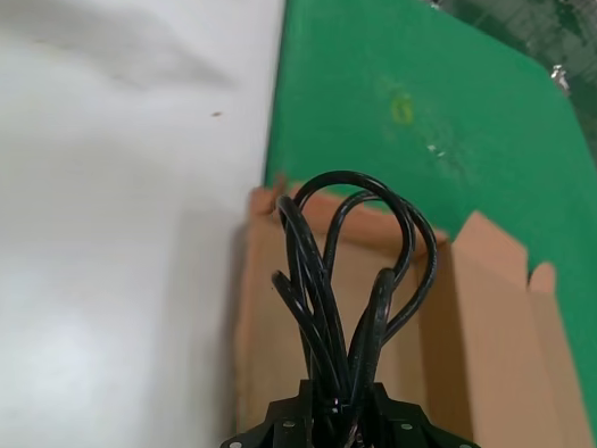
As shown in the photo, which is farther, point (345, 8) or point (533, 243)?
point (345, 8)

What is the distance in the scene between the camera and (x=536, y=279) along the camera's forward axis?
1.804ft

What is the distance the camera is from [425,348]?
1.358 ft

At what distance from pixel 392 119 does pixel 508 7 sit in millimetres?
3394

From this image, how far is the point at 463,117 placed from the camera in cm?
65.3

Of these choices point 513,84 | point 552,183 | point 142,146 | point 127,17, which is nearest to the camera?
point 142,146

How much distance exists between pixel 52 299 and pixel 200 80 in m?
0.27

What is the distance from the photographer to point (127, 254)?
35.2 centimetres

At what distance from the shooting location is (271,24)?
56.6 cm

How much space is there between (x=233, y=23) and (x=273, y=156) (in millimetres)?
194

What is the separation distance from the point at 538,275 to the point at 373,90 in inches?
12.56

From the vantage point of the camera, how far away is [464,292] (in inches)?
16.70

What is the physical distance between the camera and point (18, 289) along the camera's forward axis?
310 millimetres

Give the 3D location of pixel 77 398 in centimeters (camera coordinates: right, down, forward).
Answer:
(-14.6, 11.5, 29.3)

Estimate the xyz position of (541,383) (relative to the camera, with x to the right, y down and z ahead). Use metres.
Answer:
(0.259, 0.170, 0.460)

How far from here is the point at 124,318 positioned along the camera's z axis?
328 mm

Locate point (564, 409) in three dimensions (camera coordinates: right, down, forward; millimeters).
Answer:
(288, 201, 464)

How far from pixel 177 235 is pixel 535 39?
143.63 inches

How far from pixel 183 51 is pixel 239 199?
184 mm

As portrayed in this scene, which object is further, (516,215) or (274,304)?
(516,215)

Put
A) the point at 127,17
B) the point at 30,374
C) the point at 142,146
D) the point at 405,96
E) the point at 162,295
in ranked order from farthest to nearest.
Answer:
the point at 405,96 > the point at 127,17 > the point at 142,146 > the point at 162,295 > the point at 30,374

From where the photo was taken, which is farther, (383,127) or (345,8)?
(345,8)

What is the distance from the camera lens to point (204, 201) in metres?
0.40
